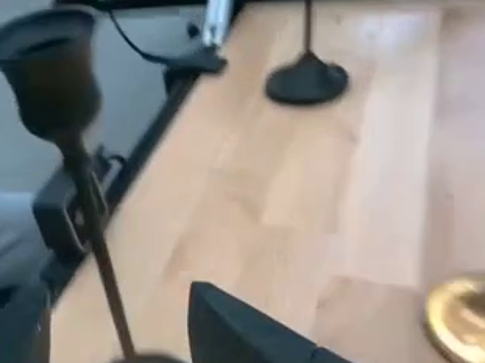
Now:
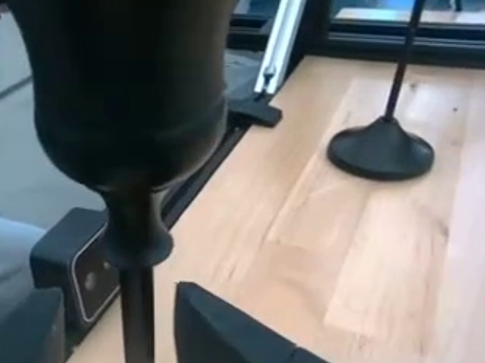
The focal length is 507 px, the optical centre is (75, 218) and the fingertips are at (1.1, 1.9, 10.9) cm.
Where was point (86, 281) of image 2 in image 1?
[76, 218]
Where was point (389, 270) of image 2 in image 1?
[309, 177]
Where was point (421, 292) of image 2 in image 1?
[333, 189]
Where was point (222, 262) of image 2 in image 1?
[183, 190]
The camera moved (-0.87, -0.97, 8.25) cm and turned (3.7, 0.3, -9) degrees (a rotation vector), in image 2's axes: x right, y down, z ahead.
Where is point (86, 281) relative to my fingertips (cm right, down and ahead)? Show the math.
Same point in image 1: (76, 218)
Lens distortion: small
Corrected for the turn = (76, 218) rotated by (-3.7, -0.3, 9) degrees = (71, 251)
Disparity in y = 251 − 281 = -30 px
Pixels from centre = 251 − 218 = 33 px
Depth = (focal length × move down − pixels from centre × move ahead) / disparity = (507 × (-0.97) − 33 × 8.25) / (-30) = (-491.79 − 272.25) / (-30) = -764.04 / (-30) = 25.5 cm
Right of the camera = (x − centre x) × depth / focal length = (86 − 75) × 25.5 / 507 = 0.6 cm
Down from the camera = (y − centre y) × depth / focal length = (281 − 218) × 25.5 / 507 = 3.2 cm
Offset = (right, down, depth) − fingertips = (0.6, 3.2, 25.5) − (1.1, 1.9, 10.9) = (-0.5, 1.3, 14.6) cm
Between the fingers? no
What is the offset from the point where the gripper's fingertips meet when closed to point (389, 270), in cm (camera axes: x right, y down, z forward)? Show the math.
Same point in image 1: (309, 177)
Lens distortion: small
Corrected for the turn = (309, 177) rotated by (-3.7, -0.3, 9) degrees = (307, 246)
Disparity in x = 307 − 389 = -82 px
Pixels from centre = 307 − 75 = 232 px
Depth = (focal length × move right − pixels from centre × move ahead) / disparity = (507 × (-0.87) − 232 × 8.25) / (-82) = (-441.09 − 1914) / (-82) = -2355.09 / (-82) = 28.7 cm
Right of the camera ≈ 18.0 cm
Down from the camera ≈ 3.0 cm
Offset = (right, down, depth) − fingertips = (18.0, 3.0, 28.7) − (1.1, 1.9, 10.9) = (16.9, 1.1, 17.8) cm
Between the fingers? no
